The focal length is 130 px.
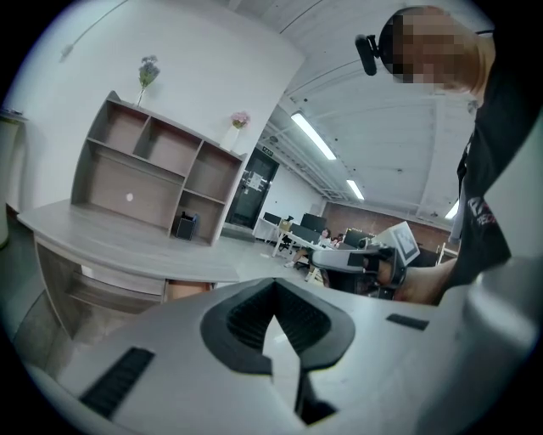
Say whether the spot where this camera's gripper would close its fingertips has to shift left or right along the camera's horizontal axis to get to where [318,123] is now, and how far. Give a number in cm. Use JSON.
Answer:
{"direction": "right", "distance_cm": 79.0}

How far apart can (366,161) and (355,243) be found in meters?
1.802

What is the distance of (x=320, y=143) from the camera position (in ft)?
5.957

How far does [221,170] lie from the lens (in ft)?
2.377

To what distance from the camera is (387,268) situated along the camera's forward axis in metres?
0.141

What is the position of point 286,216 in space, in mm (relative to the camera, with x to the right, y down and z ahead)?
(464, -30, 4397)

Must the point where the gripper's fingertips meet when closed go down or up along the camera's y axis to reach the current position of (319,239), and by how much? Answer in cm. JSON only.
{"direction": "down", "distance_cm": 35.2}

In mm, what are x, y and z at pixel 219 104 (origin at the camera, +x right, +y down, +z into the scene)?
(-334, -700, 612)

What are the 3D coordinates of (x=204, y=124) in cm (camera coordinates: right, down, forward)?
(-40.7, -54.8, 60.6)

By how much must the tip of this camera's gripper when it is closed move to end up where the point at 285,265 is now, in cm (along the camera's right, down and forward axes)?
(26.7, 100.7, 258.2)

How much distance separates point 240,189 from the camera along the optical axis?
3.463 meters

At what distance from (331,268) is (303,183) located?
15.160 ft

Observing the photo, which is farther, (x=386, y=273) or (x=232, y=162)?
(x=232, y=162)

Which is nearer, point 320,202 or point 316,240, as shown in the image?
point 316,240

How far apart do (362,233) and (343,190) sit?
2820 millimetres

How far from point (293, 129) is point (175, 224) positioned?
260.0cm

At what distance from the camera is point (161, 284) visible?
0.333m

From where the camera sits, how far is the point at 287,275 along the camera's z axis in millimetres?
2267

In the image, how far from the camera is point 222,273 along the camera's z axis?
0.477 m

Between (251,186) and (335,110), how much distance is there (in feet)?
8.979

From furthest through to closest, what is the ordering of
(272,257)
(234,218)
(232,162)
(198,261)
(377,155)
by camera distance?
(234,218)
(272,257)
(377,155)
(232,162)
(198,261)

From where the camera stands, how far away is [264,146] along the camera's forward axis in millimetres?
2803

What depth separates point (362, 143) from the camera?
1825 mm

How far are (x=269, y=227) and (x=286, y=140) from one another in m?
2.564

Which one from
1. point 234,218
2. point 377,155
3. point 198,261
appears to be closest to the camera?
point 198,261

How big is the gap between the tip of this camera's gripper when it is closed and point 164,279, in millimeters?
478

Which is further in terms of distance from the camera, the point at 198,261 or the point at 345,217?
the point at 345,217
